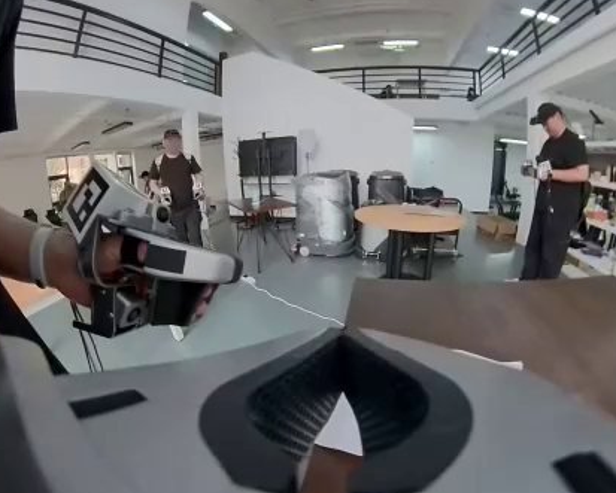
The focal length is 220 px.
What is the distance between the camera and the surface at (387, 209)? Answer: 2.04 m
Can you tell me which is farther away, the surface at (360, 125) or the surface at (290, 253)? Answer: The surface at (360, 125)
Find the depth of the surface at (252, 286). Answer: 2.31 m
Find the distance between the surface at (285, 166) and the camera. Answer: 3.92 m
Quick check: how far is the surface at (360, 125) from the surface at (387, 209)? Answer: 2.38 m
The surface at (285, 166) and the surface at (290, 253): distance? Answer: 1.84 m
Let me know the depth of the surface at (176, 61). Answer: 3.26 m
